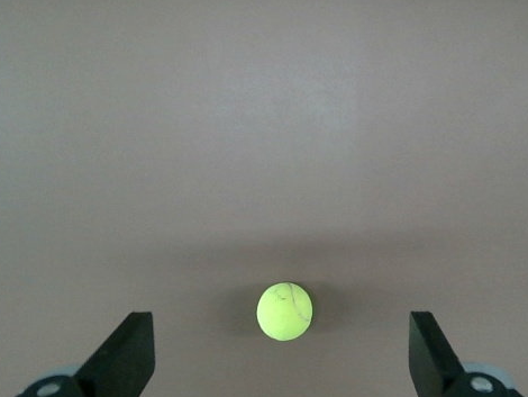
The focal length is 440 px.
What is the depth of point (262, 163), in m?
0.551
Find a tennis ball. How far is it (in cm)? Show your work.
Pixel: (285, 305)
Edge pixels: (284, 282), (284, 340)
Size in pixels = 340 − 282 = 58 px
Physical size ≈ 6.4 cm
Distance from the camera = focal length × physical size / size in pixels = 440 × 6.4 / 58 = 48.6 cm
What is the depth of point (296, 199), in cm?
55.4
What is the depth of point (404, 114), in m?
0.552
